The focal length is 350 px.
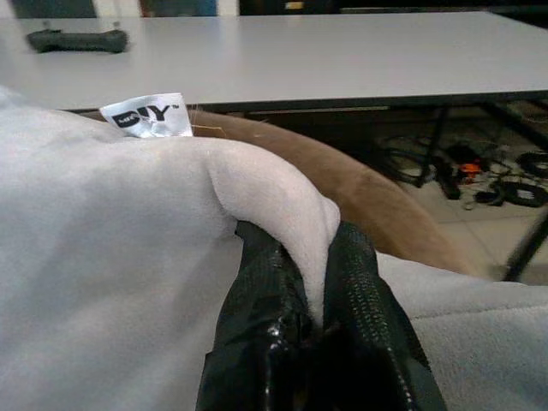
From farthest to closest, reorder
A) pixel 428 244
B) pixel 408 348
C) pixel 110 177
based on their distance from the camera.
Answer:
pixel 428 244 > pixel 110 177 > pixel 408 348

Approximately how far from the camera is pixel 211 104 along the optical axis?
536 mm

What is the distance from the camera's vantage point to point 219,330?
0.062 m

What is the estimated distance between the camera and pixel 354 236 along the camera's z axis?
7.5cm

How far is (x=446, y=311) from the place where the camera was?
9.1cm

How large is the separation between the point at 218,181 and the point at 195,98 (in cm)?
50.5

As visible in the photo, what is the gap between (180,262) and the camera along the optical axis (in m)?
0.102

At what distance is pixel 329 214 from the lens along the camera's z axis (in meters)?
0.079

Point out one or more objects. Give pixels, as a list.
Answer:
- white label (150,116)

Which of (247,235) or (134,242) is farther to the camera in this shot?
(134,242)

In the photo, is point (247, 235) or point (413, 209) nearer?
point (247, 235)

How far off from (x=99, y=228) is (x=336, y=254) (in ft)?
0.237

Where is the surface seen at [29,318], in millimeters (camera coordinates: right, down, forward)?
(-76, 36, 107)

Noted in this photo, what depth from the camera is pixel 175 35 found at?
84.8 centimetres

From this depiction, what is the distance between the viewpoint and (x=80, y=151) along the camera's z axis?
107 millimetres

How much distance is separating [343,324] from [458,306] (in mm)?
48

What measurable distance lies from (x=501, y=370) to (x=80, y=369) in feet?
0.376

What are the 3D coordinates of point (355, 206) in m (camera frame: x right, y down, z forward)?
(0.094, 0.004, 0.404)
